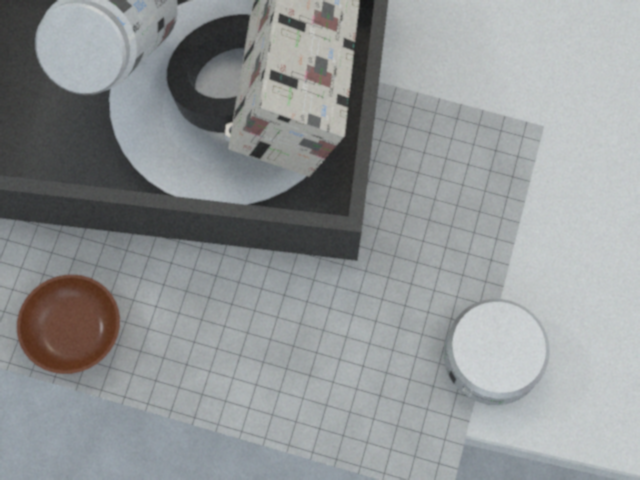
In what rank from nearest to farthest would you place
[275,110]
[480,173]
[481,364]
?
[275,110], [481,364], [480,173]

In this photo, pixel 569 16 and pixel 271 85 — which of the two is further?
pixel 569 16

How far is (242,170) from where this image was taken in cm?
108.8

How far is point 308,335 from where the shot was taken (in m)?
1.048

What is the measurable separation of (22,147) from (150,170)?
12.4cm

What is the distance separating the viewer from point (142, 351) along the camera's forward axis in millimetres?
1041

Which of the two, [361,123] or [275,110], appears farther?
[361,123]

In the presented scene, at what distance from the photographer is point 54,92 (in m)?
1.116

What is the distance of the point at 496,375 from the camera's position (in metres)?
1.003

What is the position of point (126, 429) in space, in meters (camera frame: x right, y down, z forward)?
(-0.285, 0.279, 1.811)

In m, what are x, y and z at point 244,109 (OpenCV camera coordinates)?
(-0.060, -0.104, 0.982)

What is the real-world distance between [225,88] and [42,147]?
0.172 metres

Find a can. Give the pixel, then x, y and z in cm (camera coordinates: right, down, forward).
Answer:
(496, 351), at (14.5, 9.2, 101.0)

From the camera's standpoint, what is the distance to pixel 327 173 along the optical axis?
1.094m

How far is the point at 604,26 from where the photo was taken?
115.2 cm

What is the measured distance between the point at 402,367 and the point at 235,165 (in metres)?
0.232

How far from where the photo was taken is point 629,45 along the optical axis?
114.6cm

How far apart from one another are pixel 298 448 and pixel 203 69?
356 millimetres

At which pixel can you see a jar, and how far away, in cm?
(100, 40), 95.0 cm
